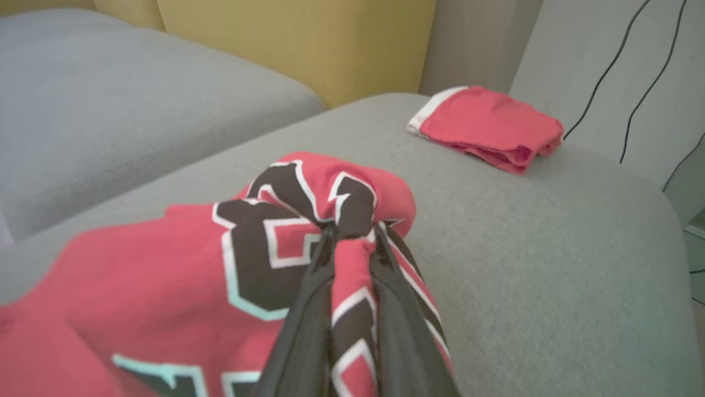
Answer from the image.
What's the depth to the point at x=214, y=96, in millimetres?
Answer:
Approx. 504mm
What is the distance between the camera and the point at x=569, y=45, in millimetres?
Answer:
Approx. 724mm
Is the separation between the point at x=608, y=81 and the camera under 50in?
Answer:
Yes
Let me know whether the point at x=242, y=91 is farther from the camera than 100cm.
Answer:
No
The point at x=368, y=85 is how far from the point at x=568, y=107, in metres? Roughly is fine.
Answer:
Approx. 0.65m
